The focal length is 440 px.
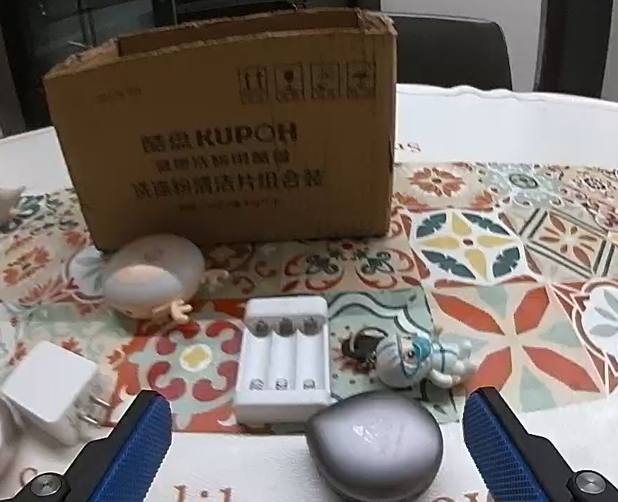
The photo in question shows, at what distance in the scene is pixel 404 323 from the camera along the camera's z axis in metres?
0.249

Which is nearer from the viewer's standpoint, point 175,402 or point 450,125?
point 175,402

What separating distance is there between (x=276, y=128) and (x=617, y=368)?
0.255m

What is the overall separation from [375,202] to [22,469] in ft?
0.912

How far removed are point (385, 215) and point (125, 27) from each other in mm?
1564

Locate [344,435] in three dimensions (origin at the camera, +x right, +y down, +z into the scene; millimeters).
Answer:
(15, 75, 167)

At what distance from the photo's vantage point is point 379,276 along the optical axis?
0.286 m

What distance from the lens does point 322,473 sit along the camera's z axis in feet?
0.536

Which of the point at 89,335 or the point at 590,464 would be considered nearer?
the point at 590,464

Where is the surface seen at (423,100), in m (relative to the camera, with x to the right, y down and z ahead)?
(0.167, -0.222, 0.600)

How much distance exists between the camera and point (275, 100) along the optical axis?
9.97 inches

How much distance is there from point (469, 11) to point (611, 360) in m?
1.441

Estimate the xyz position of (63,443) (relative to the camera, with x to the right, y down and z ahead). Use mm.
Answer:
(-131, 100, 189)

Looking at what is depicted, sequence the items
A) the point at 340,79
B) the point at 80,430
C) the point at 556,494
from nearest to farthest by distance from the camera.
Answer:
the point at 556,494, the point at 80,430, the point at 340,79

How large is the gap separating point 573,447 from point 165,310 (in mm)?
239

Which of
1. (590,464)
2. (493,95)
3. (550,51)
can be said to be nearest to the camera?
(590,464)

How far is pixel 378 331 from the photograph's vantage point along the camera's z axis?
0.779 ft

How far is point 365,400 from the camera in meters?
0.180

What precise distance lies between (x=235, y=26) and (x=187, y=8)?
3.081 meters

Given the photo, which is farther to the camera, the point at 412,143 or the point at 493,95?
the point at 493,95

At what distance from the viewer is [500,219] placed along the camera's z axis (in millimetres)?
335

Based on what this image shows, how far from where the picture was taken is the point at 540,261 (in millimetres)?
288

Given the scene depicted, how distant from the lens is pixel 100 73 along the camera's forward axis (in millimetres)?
236
